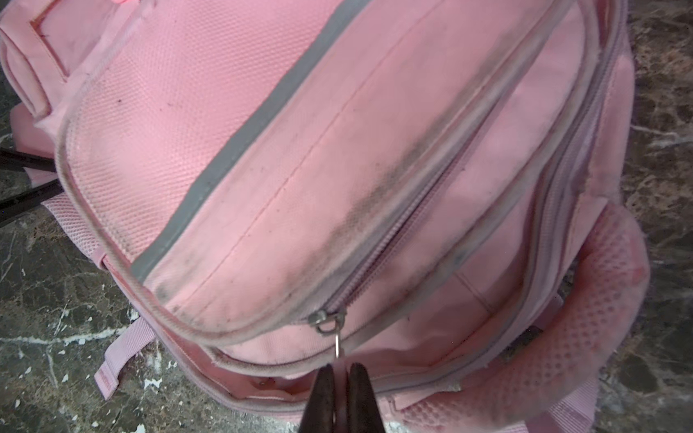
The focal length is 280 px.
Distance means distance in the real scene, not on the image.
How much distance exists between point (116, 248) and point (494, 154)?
0.17m

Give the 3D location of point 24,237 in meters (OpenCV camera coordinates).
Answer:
(-0.361, 0.022, 0.297)

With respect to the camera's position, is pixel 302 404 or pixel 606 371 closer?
pixel 302 404

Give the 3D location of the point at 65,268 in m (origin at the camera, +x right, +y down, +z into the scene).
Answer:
(-0.289, 0.050, 0.273)

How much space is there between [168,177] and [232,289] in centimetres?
5.3

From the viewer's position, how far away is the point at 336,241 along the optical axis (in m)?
0.09

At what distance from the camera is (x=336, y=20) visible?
102mm

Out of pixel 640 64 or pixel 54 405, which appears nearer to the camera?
pixel 640 64

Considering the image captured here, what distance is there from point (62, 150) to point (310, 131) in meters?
0.14

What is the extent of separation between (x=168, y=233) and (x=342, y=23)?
0.10m

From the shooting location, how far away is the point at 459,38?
100mm

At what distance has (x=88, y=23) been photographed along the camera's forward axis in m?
0.16

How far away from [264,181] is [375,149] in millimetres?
40

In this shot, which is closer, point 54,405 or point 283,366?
point 283,366

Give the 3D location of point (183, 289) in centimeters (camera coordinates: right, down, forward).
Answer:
(-6.3, 2.7, 10.4)

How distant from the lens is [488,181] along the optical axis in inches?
4.35

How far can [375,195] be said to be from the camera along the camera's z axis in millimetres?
94

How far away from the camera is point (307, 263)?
0.10 meters

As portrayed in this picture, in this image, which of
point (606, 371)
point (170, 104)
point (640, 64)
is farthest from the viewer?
point (640, 64)

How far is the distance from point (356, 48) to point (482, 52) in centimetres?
4.4

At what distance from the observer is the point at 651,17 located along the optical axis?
0.18 metres

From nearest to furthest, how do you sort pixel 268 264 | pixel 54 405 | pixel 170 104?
pixel 268 264, pixel 170 104, pixel 54 405

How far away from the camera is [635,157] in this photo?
0.17 metres
